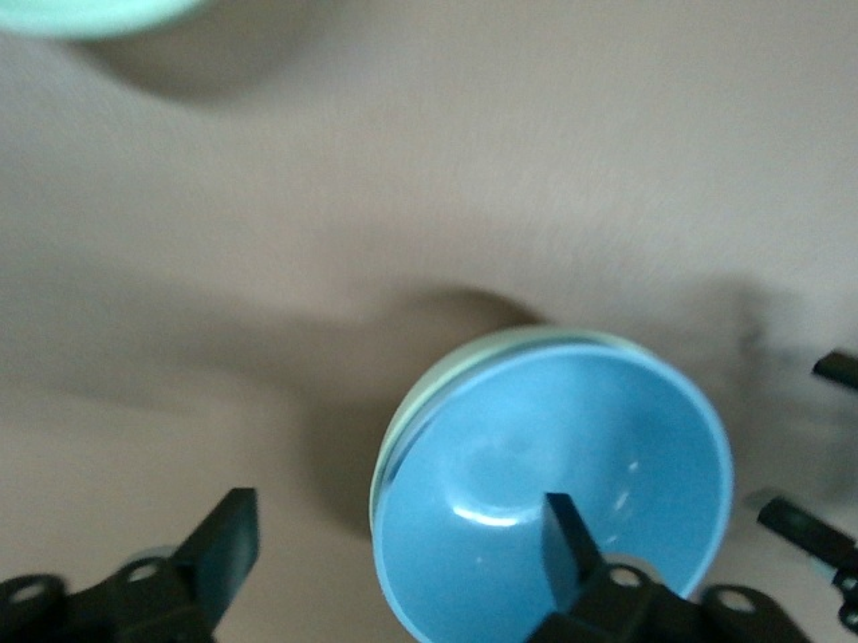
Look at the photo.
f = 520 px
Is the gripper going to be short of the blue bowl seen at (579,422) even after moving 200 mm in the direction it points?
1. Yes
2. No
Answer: 2
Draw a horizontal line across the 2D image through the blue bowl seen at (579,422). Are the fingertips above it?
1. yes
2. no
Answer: 2
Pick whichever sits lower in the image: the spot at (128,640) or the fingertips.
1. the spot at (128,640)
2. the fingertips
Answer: 1
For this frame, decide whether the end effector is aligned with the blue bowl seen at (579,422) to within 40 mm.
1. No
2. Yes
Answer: 1
